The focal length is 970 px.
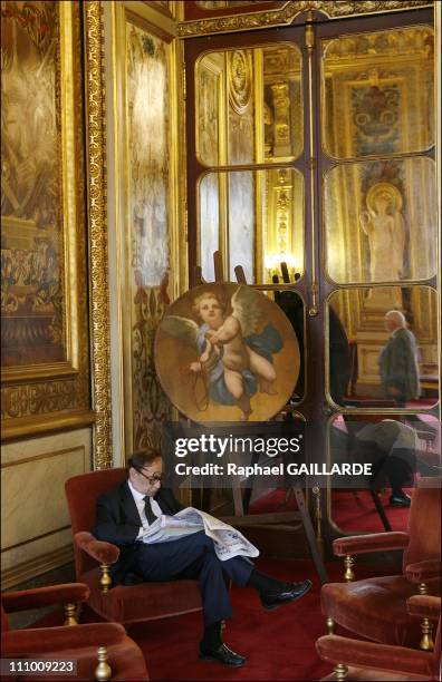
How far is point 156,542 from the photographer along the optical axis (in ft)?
14.5

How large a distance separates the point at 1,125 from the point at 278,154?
5.98 ft

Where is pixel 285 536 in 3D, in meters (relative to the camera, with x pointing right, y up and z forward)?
(0.38, -1.16, 5.79)

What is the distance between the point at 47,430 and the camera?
477 centimetres

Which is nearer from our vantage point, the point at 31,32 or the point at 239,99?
the point at 31,32

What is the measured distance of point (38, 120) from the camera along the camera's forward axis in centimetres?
480

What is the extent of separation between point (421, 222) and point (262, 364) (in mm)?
1273

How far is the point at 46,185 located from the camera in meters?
4.88

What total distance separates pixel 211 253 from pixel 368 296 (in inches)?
39.6

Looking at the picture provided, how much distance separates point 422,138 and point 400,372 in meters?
1.32

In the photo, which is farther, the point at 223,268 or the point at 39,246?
the point at 223,268

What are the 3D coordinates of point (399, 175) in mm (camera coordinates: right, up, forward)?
(1005, 936, 5496)

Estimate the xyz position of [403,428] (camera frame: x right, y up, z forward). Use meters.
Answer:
(1.03, -0.50, 5.52)

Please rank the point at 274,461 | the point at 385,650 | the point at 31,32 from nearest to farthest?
the point at 385,650 → the point at 31,32 → the point at 274,461

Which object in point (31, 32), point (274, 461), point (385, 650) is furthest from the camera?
point (274, 461)

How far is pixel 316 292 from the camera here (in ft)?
18.4

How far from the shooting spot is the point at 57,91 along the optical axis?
16.4 ft

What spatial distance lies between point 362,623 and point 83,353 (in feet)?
6.92

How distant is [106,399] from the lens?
17.4 feet

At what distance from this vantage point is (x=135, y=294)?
545cm

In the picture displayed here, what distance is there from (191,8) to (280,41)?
0.62 meters

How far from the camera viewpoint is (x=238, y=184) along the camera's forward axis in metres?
5.80

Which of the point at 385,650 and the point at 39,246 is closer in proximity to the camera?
the point at 385,650
